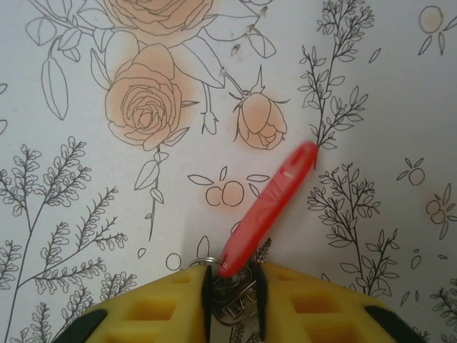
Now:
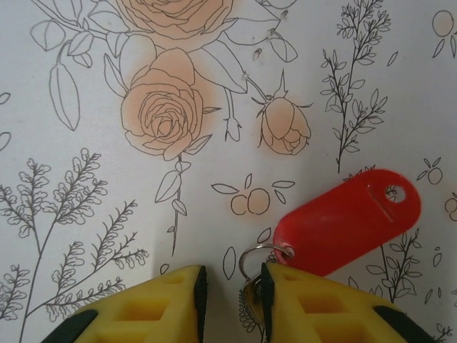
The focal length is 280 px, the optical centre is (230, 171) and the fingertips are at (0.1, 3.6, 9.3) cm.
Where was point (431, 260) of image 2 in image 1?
[410, 263]
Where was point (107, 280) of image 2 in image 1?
[89, 259]
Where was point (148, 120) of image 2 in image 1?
[130, 112]
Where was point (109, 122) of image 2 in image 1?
[94, 113]
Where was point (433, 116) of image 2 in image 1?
[417, 115]
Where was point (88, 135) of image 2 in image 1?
[75, 124]
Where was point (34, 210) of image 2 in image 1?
[26, 191]
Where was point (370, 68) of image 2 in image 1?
[350, 64]
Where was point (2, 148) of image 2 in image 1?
[0, 133]
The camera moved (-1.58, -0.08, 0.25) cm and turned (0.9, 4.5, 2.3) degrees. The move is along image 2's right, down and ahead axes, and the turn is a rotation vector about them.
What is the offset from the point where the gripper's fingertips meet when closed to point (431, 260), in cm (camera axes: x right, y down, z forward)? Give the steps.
Same point in image 1: (410, 263)
Lens distortion: small
Without the rotation = (410, 263) rotated by (-0.9, -4.5, -2.3) degrees = (385, 257)
Shift in x = 385 − 431 = -46 px
Pixels from centre = 385 − 230 = 155 px
Depth = (focal length × move right − pixels from centre × move ahead) ÷ shift = (280 × (-1.58) − 155 × 0.25) ÷ (-46) = (-442.4 − 38.75) ÷ (-46) = -481.15 ÷ (-46) = 10.5 cm
Right of the camera ≈ 7.7 cm
Down from the camera ≈ 3.4 cm
Offset = (right, down, depth) − fingertips = (7.7, 3.4, 10.5) − (0.1, 3.6, 9.3) = (7.6, -0.2, 1.2) cm
Between the fingers? no
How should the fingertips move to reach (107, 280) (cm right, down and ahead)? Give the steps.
Same point in image 1: (89, 259)
Lens distortion: small
Without the rotation = (89, 259) rotated by (-0.9, -4.5, -2.3) degrees = (63, 274)
Shift in x = 63 − 107 = -44 px
Pixels from centre = 63 − 230 = -167 px
Depth = (focal length × move right − pixels from centre × move ahead) ÷ shift = (280 × (-1.58) − (-167) × 0.25) ÷ (-44) = (-442.4 − (-41.75)) ÷ (-44) = -400.65 ÷ (-44) = 9.1 cm
Right of the camera = (x − centre x) × depth ÷ focal length = (107 − 230) × 9.1 ÷ 280 = -4.0 cm
Down from the camera = (y − centre y) × depth ÷ focal length = (280 − 171) × 9.1 ÷ 280 = 3.5 cm
Offset = (right, down, depth) − fingertips = (-4.0, 3.5, 9.1) − (0.1, 3.6, 9.3) = (-4.1, -0.1, -0.2) cm
Between the fingers? maybe
